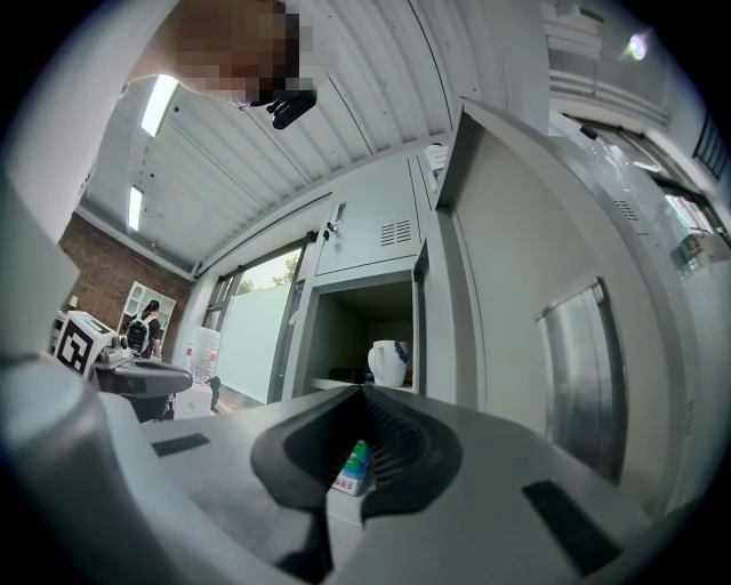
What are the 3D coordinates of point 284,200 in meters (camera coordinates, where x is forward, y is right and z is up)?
(1.779, -0.936, 1.127)

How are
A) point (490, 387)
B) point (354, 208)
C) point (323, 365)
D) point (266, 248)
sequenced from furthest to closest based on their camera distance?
1. point (266, 248)
2. point (354, 208)
3. point (323, 365)
4. point (490, 387)

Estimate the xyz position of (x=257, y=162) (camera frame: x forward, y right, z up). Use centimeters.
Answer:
(136.1, -111.2, 138.9)

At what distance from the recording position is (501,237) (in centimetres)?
8.0

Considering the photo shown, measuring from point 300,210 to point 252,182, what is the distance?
0.71 m

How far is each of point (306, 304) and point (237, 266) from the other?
3276 millimetres

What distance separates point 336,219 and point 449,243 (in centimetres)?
41.3

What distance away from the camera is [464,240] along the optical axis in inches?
5.25

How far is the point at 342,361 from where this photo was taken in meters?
0.49

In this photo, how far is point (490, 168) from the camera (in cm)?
7.8

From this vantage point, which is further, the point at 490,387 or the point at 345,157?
the point at 345,157

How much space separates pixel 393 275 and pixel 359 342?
1.160ft

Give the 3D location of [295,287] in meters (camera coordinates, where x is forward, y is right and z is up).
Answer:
(1.576, -0.658, 0.083)

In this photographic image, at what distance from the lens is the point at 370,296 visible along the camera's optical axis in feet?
1.41

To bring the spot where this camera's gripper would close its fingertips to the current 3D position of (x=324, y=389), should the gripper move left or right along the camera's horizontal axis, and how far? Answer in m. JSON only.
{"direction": "left", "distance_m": 0.076}

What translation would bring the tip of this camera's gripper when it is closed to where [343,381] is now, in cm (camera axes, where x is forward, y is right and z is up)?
(26.2, -4.1, -14.0)

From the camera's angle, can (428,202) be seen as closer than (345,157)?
Yes

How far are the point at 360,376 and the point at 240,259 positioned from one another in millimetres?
3145

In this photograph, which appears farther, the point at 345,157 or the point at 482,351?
the point at 345,157

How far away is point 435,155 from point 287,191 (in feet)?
6.20

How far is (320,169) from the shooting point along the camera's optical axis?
4.926 feet

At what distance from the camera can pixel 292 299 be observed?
1.52 meters

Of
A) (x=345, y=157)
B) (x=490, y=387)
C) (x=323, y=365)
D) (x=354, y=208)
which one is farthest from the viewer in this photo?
(x=345, y=157)

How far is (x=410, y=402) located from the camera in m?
0.08

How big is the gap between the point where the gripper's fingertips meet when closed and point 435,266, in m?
0.13

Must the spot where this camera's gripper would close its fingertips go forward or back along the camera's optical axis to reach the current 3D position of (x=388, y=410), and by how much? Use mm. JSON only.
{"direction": "back", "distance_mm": 25}

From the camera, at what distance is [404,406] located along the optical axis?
77mm
